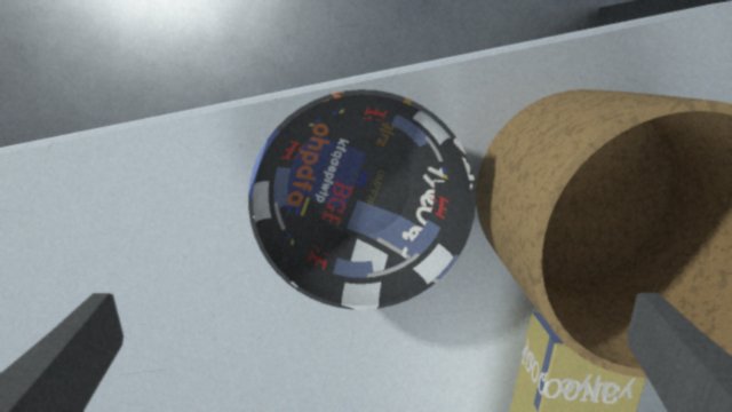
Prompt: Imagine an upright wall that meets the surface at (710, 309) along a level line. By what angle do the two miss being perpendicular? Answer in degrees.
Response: 90

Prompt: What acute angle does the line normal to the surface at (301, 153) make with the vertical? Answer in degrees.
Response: 45

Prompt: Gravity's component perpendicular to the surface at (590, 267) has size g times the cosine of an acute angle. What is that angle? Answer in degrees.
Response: 0

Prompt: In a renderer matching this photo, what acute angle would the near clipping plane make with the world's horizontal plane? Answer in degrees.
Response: 15

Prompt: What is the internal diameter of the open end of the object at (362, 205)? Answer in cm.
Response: 8.7

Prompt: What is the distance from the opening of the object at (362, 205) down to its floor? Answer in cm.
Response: 3.1

